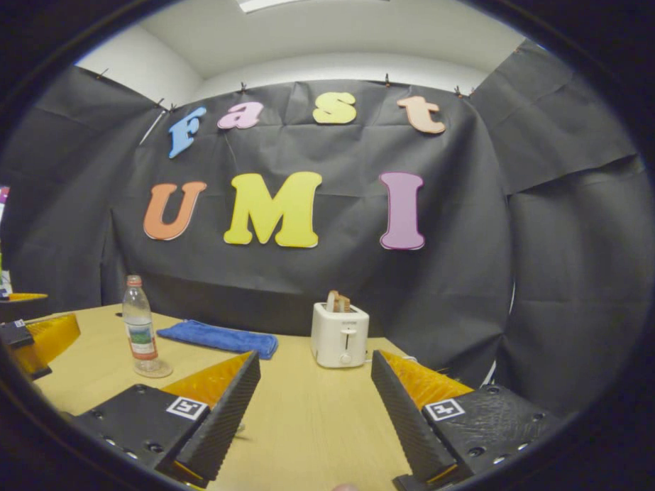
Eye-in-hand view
Need depth of the point at [147, 158] from the camera. Answer in a sentence.
Relative to the camera, the point at [147, 158] sits at a depth of 101.2 centimetres.
What's the camera's distance to the point at [209, 240]? Answer in a sentence.
The estimated depth of the point at [209, 240] from the camera is 88.3 centimetres.
How much farther away does the point at [340, 162] sit than the point at [336, 344]? Answer in a sentence.
Depth-wise, the point at [340, 162] exceeds the point at [336, 344] by 38.4 centimetres.
At what distance from the camera does the point at [145, 363] appear? Answer in a sentence.
The distance from the camera to the point at [145, 363] is 31.6 centimetres.
